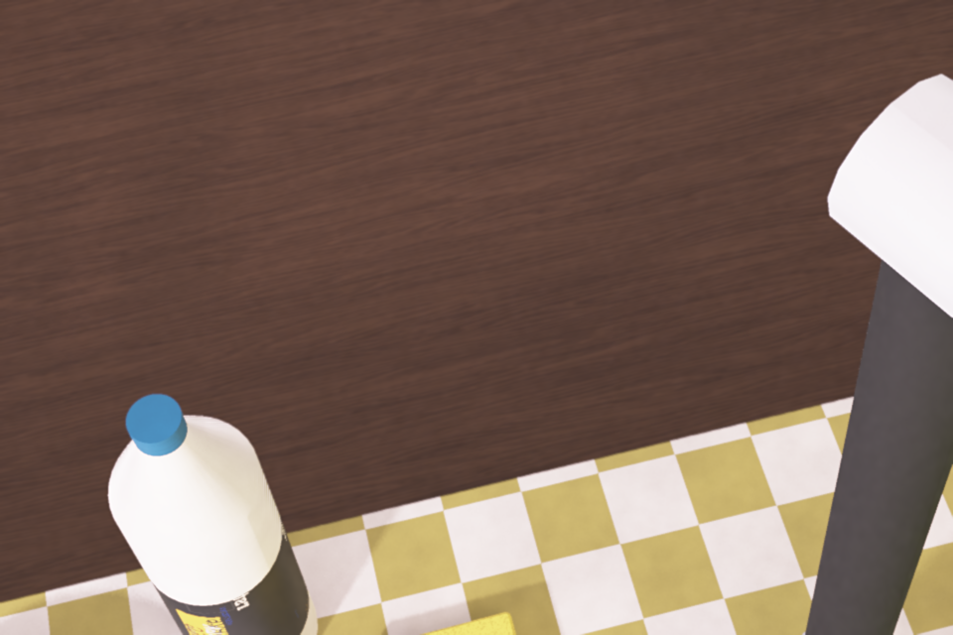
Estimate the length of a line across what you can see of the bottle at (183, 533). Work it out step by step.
True size ≈ 8.4 cm
Edge pixels: (135, 552), (272, 499)
Apparent size = √((272 - 135)² + (552 - 499)²) = 147 px
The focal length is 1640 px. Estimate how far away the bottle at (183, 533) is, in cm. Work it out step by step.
Depth = focal length · true size / apparent size = 1640 · 8.4 / 147 = 93.7 cm
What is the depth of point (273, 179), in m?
2.111
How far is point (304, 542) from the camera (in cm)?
118.1
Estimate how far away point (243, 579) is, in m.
0.981
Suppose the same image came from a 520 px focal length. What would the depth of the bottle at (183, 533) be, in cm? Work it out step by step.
Depth = focal length · true size / apparent size = 520 · 8.4 / 147 = 29.7 cm
